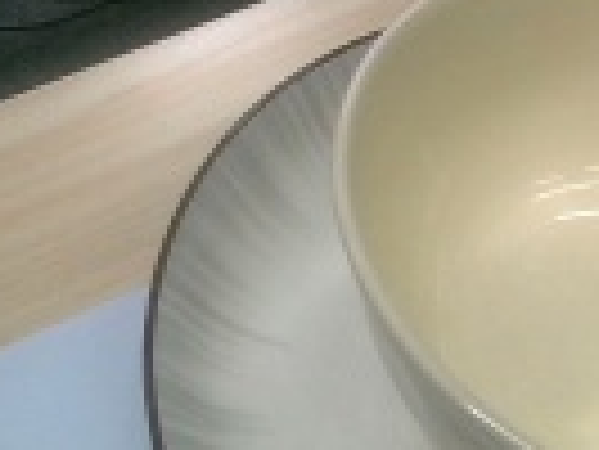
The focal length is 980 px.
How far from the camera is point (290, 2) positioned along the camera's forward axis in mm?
331

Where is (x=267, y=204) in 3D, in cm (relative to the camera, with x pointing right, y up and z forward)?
(-0.7, 0.5, 22.2)

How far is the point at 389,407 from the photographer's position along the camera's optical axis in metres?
0.208

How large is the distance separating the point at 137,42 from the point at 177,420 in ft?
3.819

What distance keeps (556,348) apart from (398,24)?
82mm

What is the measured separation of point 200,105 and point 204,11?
3.449 ft

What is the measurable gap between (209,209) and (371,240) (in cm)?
5.8

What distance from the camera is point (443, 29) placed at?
0.184 meters

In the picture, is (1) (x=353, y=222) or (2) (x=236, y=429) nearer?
(1) (x=353, y=222)

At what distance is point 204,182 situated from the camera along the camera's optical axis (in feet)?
0.700

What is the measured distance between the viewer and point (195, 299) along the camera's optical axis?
0.202m

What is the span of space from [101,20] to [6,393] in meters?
1.194

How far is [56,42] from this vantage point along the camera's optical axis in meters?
1.325

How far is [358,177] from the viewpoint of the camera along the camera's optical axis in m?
0.164

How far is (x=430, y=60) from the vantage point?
18.4 cm

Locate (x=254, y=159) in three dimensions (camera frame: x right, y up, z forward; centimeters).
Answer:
(-1.0, 1.5, 22.2)

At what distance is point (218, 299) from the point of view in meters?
0.207

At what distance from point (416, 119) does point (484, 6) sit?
0.026 meters

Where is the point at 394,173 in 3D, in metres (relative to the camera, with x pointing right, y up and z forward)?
(0.018, 0.010, 0.183)
